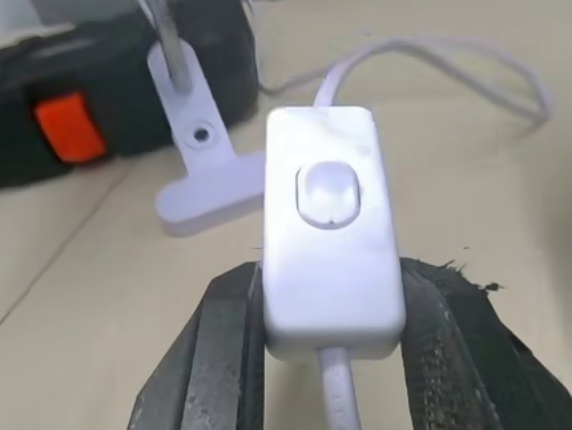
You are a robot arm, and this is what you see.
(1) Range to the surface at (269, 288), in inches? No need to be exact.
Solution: approx. 3 inches
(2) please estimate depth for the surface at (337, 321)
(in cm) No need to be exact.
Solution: approx. 8 centimetres
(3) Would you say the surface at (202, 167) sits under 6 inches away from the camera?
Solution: no
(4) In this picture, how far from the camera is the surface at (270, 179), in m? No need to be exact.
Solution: approx. 0.10 metres
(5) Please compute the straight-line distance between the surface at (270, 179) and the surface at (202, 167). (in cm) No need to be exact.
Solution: approx. 24 centimetres
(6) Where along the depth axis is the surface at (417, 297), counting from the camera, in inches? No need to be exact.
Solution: approx. 3 inches
